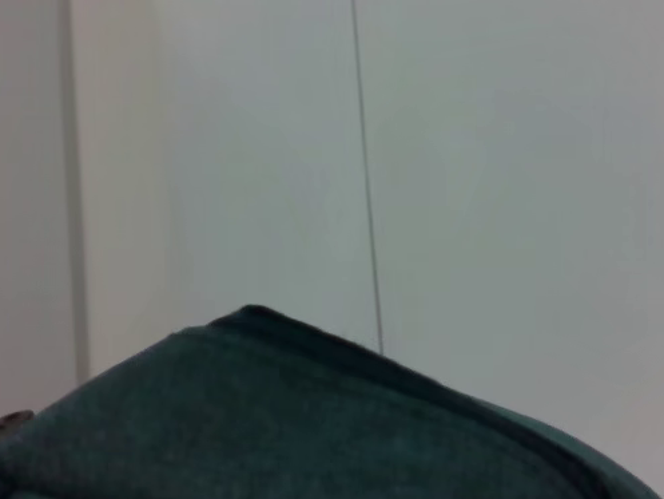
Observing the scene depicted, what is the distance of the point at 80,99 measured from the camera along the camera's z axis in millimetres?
1315

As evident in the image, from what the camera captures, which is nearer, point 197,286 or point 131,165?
point 197,286

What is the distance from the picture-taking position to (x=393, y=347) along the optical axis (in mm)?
684

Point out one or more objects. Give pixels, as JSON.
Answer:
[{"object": "bag", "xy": [271, 440]}]

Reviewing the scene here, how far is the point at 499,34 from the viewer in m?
0.569

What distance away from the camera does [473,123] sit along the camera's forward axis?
59.5cm

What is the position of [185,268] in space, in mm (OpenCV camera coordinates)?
(-180, 23, 1005)

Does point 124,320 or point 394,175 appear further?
point 124,320

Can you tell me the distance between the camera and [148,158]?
110.1 centimetres

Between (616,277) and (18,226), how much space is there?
108.2 centimetres

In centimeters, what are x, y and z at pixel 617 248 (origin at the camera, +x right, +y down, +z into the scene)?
(17.8, -0.1, 49.8)

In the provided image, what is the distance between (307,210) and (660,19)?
1.277 feet

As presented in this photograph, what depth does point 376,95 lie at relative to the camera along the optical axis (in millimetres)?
683

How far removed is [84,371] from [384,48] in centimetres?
91.8

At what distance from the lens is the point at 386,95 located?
0.672m

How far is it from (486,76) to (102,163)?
32.19 inches

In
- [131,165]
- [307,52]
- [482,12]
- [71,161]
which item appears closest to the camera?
[482,12]

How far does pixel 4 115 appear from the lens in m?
1.325
